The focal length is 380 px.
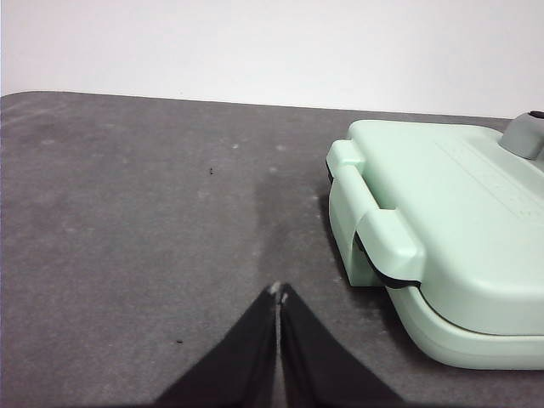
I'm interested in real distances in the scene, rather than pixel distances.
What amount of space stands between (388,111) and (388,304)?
523 millimetres

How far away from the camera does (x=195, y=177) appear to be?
0.444 m

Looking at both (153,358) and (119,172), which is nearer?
(153,358)

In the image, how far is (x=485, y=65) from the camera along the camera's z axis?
70.2 centimetres

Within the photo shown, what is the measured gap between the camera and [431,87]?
0.717m

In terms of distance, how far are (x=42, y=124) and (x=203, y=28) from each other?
28.4 centimetres

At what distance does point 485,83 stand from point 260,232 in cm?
59.4

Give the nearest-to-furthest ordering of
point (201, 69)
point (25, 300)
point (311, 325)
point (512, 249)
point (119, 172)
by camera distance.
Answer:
point (311, 325) → point (512, 249) → point (25, 300) → point (119, 172) → point (201, 69)

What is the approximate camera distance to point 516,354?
0.220 meters

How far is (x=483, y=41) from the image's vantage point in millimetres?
678

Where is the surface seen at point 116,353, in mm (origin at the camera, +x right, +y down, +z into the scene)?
(-101, 93, 242)

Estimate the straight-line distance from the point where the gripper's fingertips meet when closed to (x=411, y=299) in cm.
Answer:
13.5

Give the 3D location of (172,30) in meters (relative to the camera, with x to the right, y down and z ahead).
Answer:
(-0.170, -0.282, 0.626)

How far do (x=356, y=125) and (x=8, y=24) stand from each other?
22.85 inches

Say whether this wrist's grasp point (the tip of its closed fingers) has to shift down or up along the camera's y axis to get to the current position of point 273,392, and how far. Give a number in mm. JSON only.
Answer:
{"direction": "down", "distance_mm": 82}

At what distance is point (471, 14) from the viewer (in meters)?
0.651

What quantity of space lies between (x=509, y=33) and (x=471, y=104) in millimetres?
132

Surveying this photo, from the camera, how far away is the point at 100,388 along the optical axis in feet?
0.729

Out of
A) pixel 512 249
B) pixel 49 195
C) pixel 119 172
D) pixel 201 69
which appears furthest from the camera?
pixel 201 69

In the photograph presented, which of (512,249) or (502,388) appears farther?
(502,388)

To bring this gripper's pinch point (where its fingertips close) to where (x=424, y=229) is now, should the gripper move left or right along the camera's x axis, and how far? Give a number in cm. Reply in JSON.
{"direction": "right", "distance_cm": 8.8}

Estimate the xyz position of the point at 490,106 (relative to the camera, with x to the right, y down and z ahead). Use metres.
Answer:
(0.409, -0.189, 0.748)

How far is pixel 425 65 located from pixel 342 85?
0.150 m

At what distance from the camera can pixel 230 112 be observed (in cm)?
65.0

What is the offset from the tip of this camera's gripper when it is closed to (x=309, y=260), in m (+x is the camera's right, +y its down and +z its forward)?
(0.026, 0.019, 0.212)

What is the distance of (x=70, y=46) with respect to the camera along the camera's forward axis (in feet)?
2.052

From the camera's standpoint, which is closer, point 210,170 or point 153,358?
point 153,358
